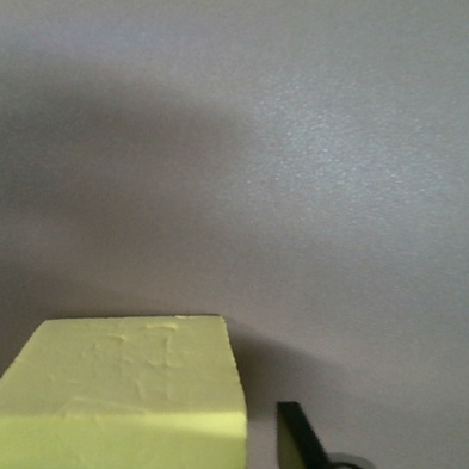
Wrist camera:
Operator: Relative to the gripper, how far over to the left or right is the yellow block?
Robot: 5 mm left.
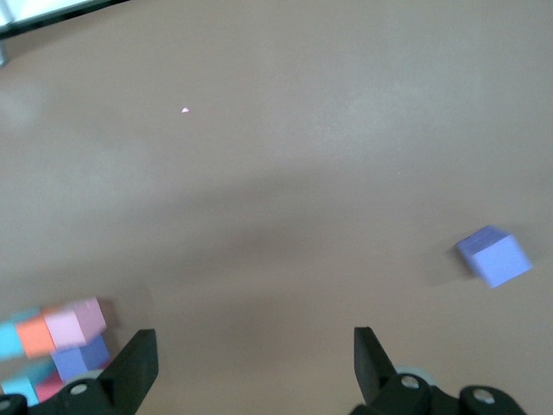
Operator: Relative to the gripper, how far over to the left or right is the light blue cube at (492, 252)?
Robot: 317 mm right.
